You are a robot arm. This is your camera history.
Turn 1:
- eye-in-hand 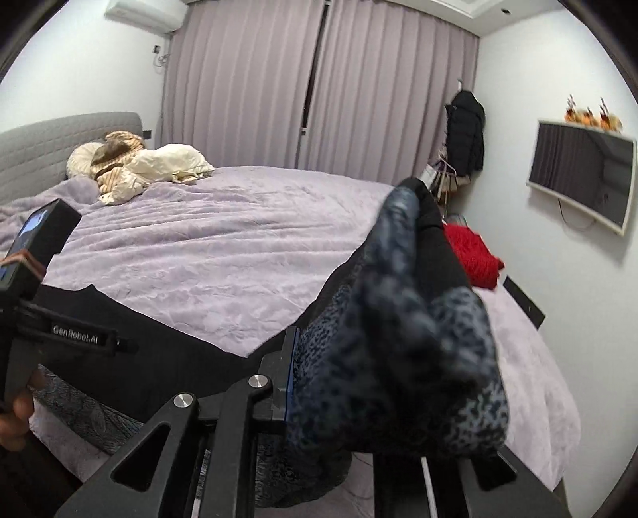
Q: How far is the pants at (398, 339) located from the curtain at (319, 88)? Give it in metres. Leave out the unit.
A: 2.04
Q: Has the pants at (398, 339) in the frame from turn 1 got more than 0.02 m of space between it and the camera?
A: yes
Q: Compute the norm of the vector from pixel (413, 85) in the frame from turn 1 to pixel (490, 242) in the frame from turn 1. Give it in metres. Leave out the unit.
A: 1.36
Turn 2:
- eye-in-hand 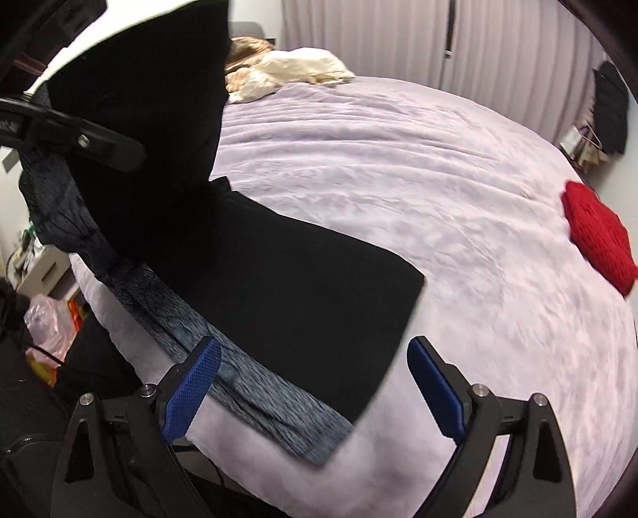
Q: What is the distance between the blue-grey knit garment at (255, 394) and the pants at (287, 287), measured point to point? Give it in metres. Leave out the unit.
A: 0.10
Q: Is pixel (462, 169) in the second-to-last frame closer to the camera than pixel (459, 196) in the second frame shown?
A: no
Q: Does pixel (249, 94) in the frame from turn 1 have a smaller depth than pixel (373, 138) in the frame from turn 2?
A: no
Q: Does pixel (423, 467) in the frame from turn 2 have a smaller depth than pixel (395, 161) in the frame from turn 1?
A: yes
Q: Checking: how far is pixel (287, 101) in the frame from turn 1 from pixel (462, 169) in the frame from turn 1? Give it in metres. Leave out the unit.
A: 1.44
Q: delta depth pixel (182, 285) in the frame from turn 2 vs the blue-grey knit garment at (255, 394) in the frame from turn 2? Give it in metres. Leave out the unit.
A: 0.06
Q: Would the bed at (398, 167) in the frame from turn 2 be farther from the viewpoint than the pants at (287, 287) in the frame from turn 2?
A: yes
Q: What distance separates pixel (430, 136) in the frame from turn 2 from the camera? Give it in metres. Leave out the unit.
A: 0.46
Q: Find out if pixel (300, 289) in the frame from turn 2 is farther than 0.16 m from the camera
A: yes
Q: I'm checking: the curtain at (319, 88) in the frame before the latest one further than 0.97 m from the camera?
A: yes
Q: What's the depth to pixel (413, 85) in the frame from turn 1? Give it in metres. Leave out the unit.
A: 1.42
